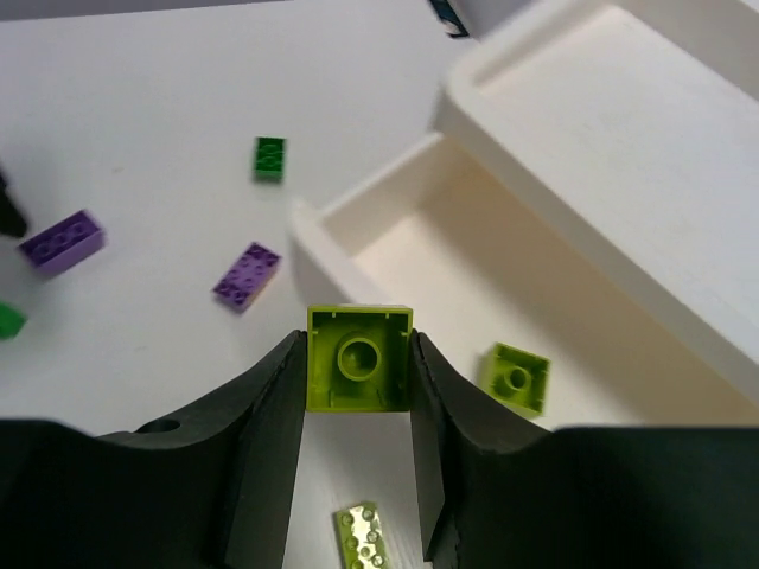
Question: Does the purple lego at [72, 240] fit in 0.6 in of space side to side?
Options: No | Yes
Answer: No

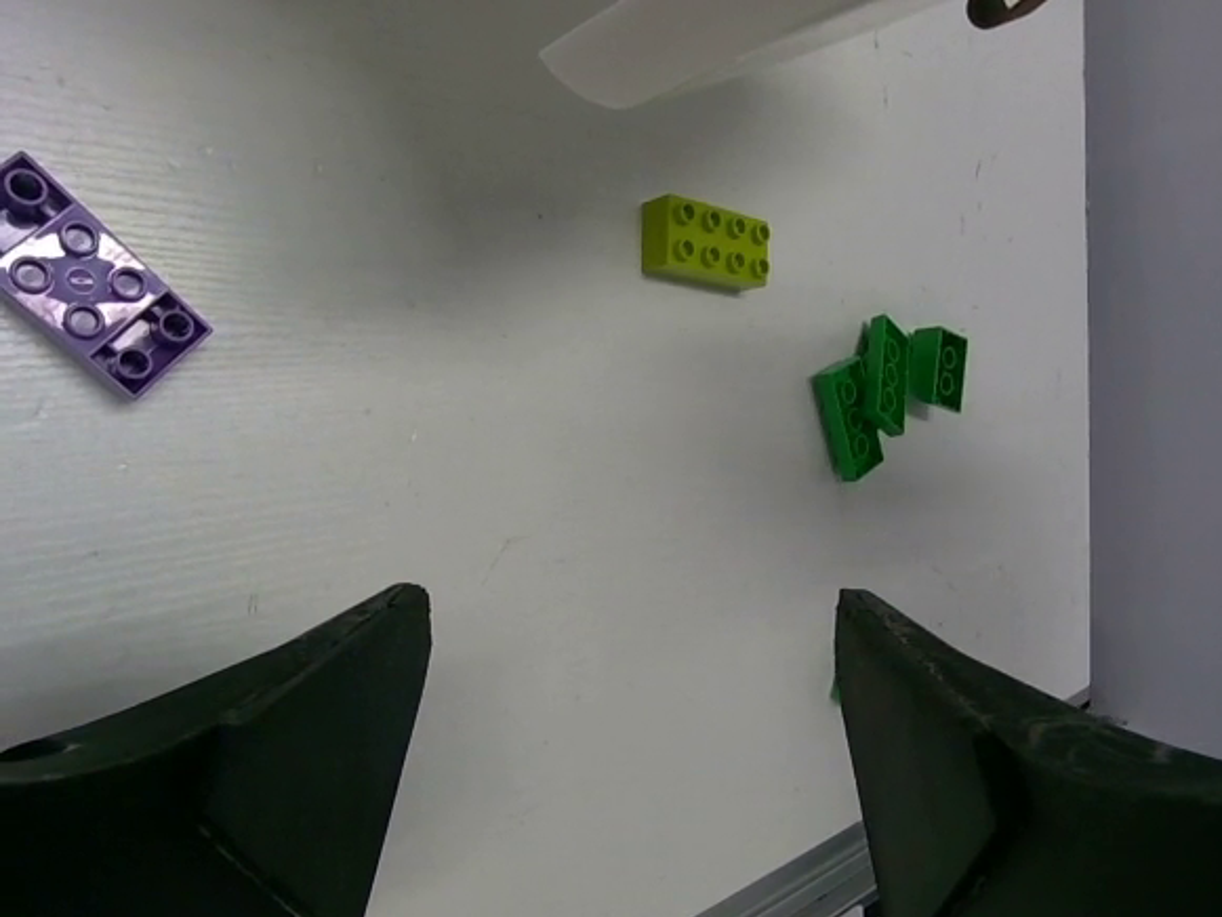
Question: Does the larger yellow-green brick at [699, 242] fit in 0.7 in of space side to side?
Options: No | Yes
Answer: No

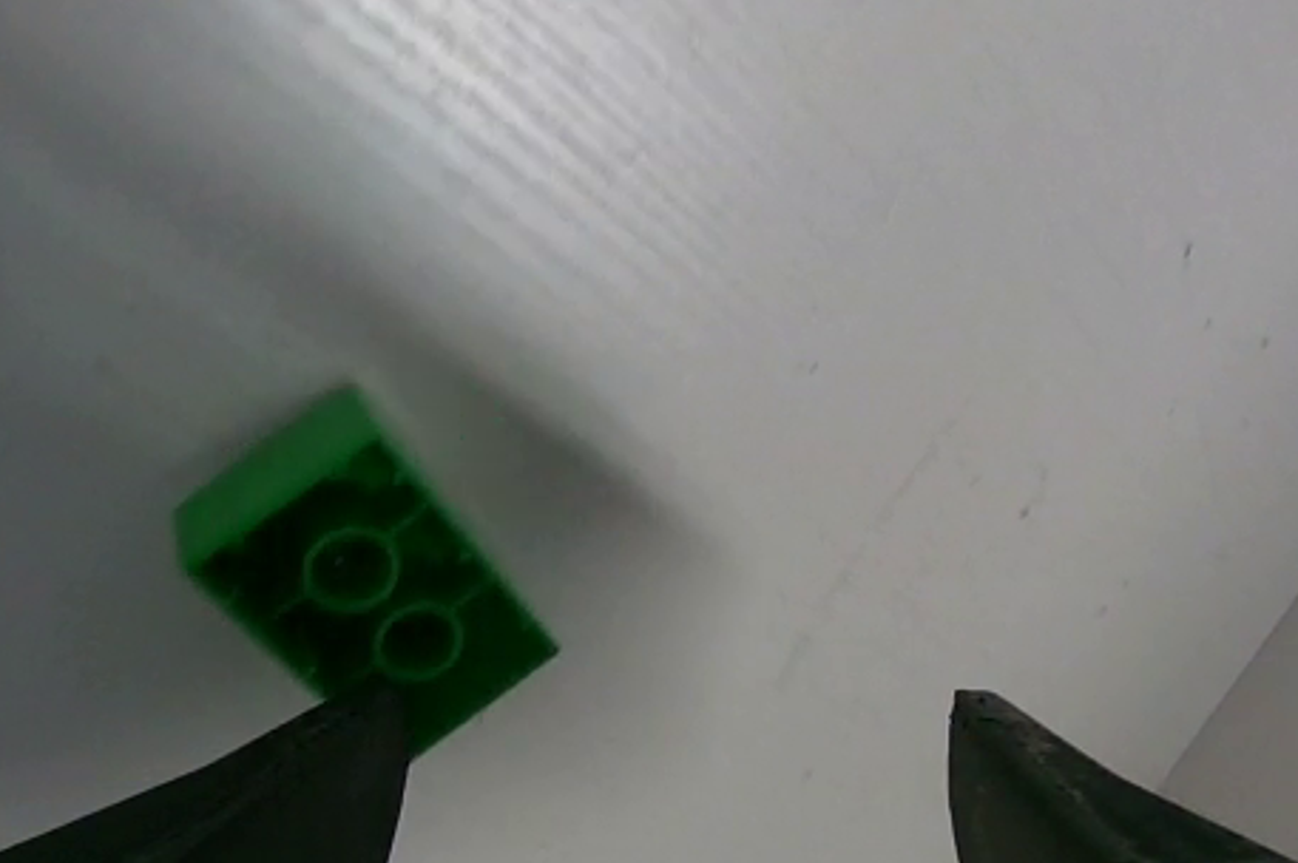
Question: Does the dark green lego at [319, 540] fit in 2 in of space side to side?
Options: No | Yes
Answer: Yes

